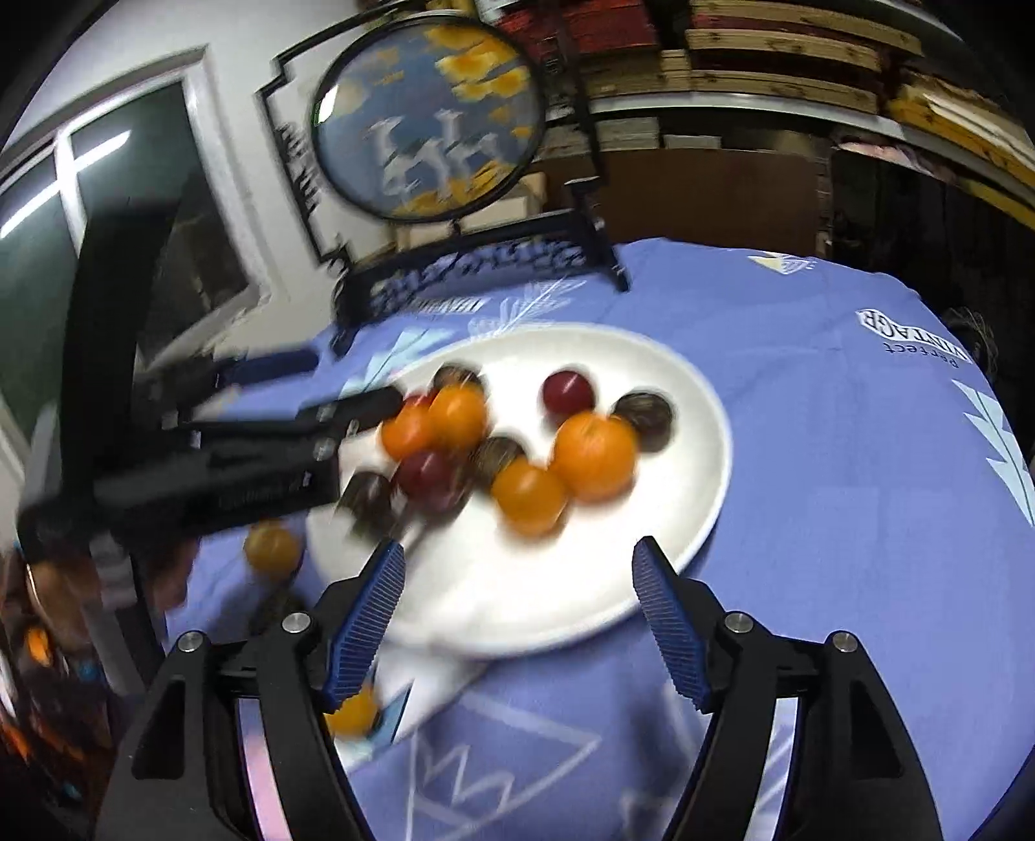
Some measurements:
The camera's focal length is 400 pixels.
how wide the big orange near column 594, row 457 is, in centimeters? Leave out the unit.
4.5
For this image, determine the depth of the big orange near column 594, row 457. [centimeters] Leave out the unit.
19.4
